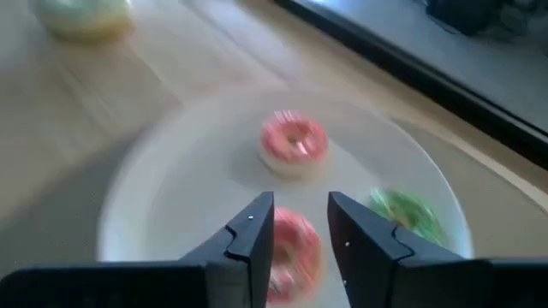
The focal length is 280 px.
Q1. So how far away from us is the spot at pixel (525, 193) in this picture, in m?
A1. Around 0.196 metres.

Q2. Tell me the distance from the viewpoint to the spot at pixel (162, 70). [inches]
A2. Around 9.7 inches.

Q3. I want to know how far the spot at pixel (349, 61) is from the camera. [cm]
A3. Around 29.0 centimetres.

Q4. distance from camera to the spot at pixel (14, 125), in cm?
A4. Around 19.7 centimetres.

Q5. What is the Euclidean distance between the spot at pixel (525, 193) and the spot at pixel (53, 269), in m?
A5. Around 0.260 metres.

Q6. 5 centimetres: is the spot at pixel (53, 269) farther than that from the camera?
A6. No.

